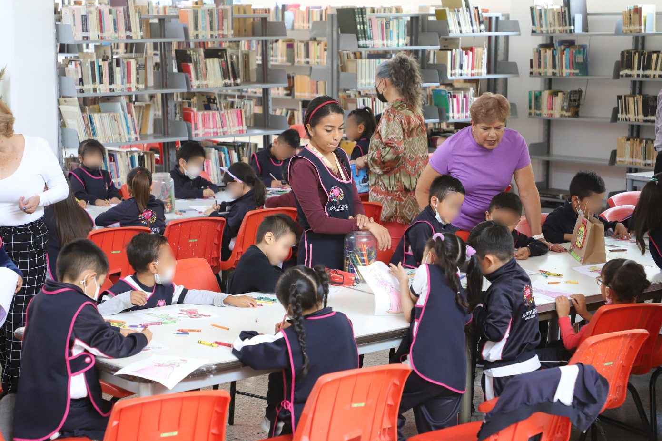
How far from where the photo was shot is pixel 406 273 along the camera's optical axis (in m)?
3.21

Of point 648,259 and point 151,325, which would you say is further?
point 648,259

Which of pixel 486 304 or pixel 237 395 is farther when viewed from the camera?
pixel 237 395

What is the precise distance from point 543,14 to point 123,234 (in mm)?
6051

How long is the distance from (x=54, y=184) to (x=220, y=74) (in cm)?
410

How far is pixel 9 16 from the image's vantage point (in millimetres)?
6300

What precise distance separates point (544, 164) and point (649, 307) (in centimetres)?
678

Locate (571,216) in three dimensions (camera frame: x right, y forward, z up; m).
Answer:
(1.28, 4.65, 0.02)

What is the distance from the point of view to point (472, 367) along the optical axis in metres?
3.21

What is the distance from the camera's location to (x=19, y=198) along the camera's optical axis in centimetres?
360

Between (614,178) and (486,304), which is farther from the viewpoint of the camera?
(614,178)

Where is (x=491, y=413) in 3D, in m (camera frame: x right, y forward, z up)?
(0.46, 2.53, -0.56)

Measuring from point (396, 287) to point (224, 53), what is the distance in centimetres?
509

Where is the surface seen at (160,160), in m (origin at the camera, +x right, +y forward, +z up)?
(-1.52, 7.80, 0.54)

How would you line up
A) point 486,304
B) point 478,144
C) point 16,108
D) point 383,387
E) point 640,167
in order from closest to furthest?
point 383,387 → point 486,304 → point 478,144 → point 16,108 → point 640,167

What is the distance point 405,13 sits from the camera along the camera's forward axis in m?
8.71

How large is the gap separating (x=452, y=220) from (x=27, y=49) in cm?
396

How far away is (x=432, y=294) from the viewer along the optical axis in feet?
9.51

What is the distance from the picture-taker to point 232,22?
776 cm

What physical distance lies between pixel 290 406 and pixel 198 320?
0.58m

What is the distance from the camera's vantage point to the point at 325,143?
11.2ft

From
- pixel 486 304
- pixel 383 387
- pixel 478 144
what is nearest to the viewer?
pixel 383 387

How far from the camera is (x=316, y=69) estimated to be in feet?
27.2
